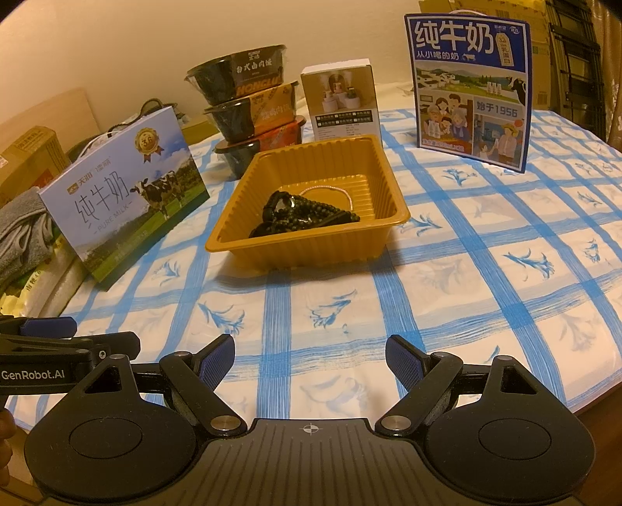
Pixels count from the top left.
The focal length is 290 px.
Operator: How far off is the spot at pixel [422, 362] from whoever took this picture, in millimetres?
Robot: Looks like 93 millimetres.
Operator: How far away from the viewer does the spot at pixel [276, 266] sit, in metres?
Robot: Looks like 0.331 metres.
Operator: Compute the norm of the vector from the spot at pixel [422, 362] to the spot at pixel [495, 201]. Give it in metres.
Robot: I get 0.369 metres.
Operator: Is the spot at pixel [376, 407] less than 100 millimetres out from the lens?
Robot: No.
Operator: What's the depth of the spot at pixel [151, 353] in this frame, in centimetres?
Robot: Maybe 27.6 centimetres.
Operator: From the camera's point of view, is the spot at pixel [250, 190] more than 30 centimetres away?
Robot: Yes.
